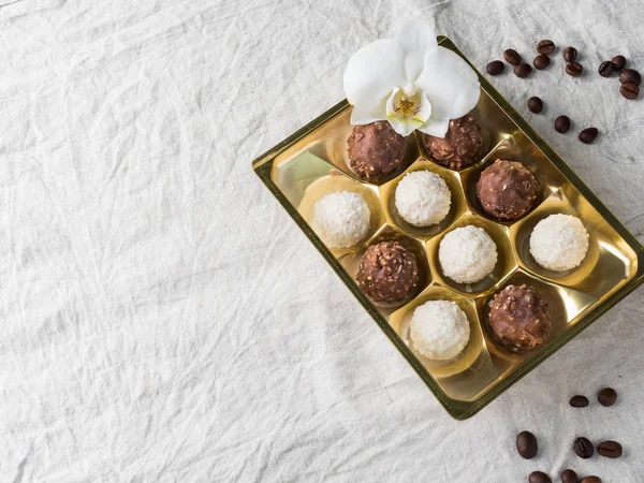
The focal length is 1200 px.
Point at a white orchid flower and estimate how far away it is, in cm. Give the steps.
Pixel: (410, 83)
Edge pixels: (345, 76), (480, 89)
Span in the image = sqrt((480 - 345)^2 + (89 - 76)^2) = 136 px
True span ≈ 6.4 cm
Distance from the camera = focal length * true span / span in the image = 1200 * 6.4 / 136 = 56.5 cm
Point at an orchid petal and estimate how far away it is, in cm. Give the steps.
Pixel: (374, 73)
Edge pixels: (353, 104), (395, 41)
Span in the image = sqrt((395 - 353)^2 + (104 - 41)^2) = 76 px
True span ≈ 3.6 cm
Distance from the camera = focal length * true span / span in the image = 1200 * 3.6 / 76 = 56.8 cm
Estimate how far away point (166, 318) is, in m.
0.622
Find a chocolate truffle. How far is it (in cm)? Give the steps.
Pixel: (520, 318)
Edge pixels: (507, 287), (531, 348)
Span in the image = sqrt((531 - 507)^2 + (348 - 287)^2) = 66 px
True span ≈ 3.1 cm
Distance from the camera = focal length * true span / span in the image = 1200 * 3.1 / 66 = 56.4 cm
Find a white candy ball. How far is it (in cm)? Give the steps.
Pixel: (341, 219)
Edge pixels: (311, 221), (369, 217)
Span in the image = sqrt((369 - 311)^2 + (221 - 217)^2) = 58 px
True span ≈ 2.8 cm
Distance from the camera = focal length * true span / span in the image = 1200 * 2.8 / 58 = 57.9 cm
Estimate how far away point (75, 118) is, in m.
0.639
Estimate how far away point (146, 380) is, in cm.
61.9
